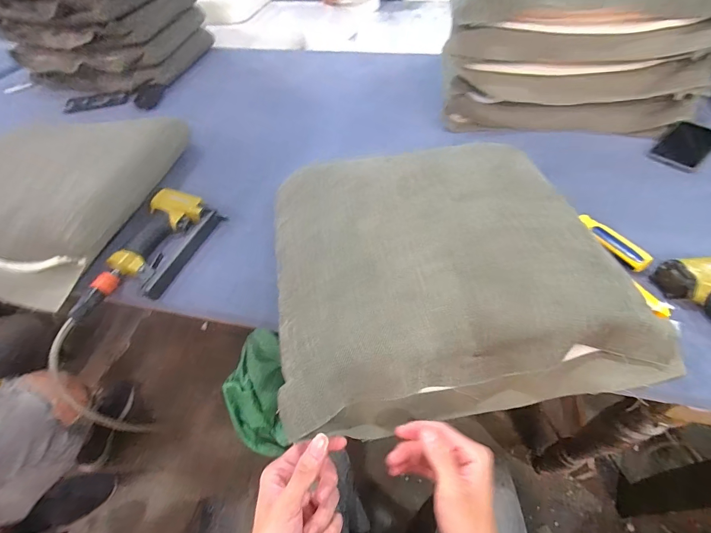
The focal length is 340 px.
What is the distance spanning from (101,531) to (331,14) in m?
2.651

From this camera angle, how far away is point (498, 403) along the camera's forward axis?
1.418ft

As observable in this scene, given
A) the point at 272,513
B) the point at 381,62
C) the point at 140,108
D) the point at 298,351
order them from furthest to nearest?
the point at 381,62, the point at 140,108, the point at 298,351, the point at 272,513

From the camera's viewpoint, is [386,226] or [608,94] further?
[608,94]

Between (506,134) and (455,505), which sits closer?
(455,505)

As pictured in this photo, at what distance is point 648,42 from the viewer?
0.614 meters

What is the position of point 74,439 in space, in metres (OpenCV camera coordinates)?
(-0.489, 0.300, 0.598)

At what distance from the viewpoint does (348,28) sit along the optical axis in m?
1.812

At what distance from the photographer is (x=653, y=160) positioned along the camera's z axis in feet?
2.231

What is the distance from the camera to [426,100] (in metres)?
0.911

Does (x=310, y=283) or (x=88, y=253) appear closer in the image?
(x=310, y=283)

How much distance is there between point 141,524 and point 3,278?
0.897 m

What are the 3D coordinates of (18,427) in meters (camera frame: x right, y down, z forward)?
(-0.515, 0.246, 0.524)

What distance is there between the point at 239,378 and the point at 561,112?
827mm

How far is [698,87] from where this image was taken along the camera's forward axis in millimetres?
656

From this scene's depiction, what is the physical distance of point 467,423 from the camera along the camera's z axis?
115.7 centimetres

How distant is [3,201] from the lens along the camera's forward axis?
580 mm

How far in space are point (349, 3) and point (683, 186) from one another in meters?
2.219

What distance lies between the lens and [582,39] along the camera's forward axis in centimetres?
63.4

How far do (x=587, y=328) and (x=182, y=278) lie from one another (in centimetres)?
56.4

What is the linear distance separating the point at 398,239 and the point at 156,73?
3.248ft

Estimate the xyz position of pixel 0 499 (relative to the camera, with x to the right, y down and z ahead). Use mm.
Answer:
(-623, 408, 603)

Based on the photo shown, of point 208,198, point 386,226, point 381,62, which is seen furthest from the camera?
point 381,62
